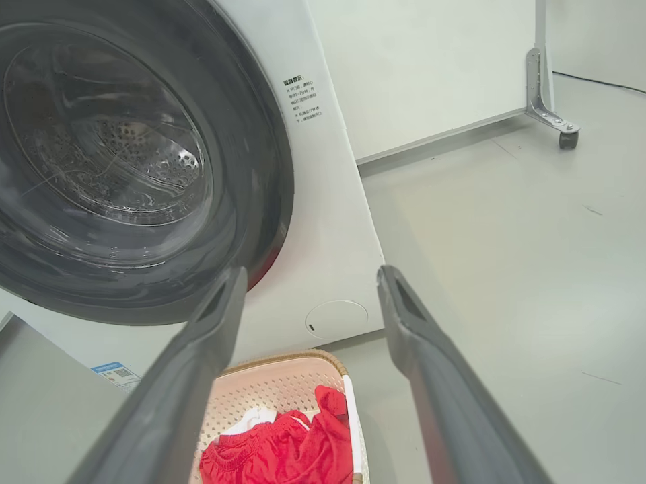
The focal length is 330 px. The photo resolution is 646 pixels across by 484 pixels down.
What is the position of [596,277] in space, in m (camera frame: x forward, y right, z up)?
(0.560, 0.473, -0.060)

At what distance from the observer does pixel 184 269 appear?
18.36 inches

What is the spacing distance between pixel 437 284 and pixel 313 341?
10.98 inches

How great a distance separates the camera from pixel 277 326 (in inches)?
22.75

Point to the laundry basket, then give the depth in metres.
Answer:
(270, 390), 0.529 metres

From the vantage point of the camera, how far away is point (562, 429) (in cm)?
40.5

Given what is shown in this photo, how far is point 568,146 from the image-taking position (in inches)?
34.59

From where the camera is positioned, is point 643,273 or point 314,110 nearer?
point 314,110

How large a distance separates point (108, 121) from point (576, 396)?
0.70m

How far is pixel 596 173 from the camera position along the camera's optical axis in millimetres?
763

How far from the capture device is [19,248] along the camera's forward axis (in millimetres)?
449

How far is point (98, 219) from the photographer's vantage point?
49.0 cm

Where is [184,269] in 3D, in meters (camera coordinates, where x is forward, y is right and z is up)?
(0.466, -0.194, -0.039)

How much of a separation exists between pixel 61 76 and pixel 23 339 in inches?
47.14

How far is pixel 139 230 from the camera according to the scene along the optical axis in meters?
0.49

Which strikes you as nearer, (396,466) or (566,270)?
(396,466)

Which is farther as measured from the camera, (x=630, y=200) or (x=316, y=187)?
(x=630, y=200)

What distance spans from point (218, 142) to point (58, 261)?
0.31 metres
